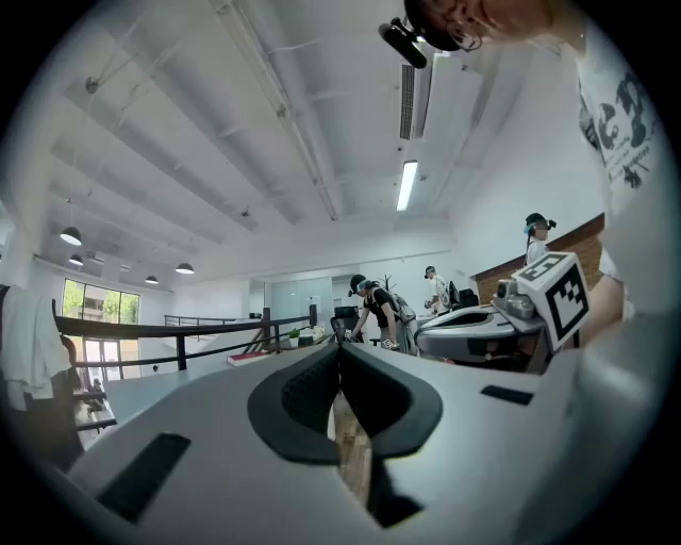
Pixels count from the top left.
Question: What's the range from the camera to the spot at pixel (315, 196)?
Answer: Roughly 3294 mm.

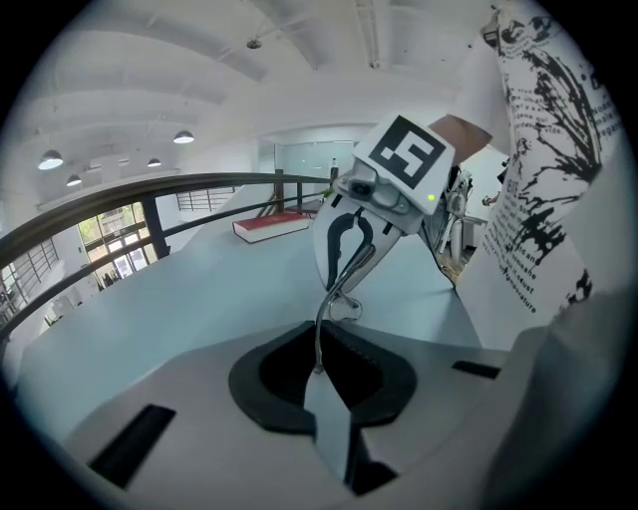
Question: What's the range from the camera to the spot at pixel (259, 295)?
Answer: Roughly 263 mm.

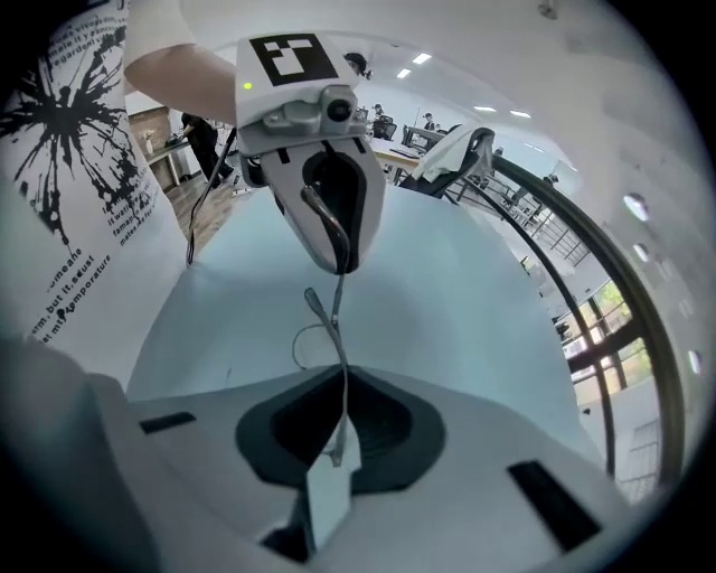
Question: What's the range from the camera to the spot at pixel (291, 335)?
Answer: Roughly 182 mm.

